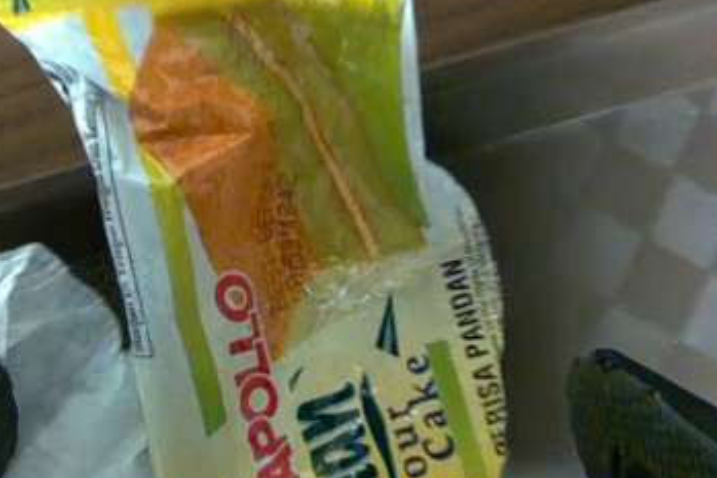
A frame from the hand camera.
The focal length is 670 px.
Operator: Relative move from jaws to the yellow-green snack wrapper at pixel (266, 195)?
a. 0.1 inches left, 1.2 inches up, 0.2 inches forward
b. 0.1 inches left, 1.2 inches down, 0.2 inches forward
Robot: a
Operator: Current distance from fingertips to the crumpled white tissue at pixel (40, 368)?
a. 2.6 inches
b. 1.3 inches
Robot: b
